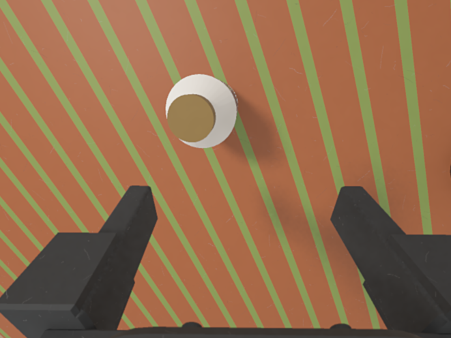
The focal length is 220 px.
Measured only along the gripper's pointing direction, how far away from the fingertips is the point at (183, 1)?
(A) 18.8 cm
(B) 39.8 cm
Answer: A
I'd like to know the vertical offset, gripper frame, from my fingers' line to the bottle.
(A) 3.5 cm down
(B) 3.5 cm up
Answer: B
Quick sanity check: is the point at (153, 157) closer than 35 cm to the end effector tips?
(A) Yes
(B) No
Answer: A
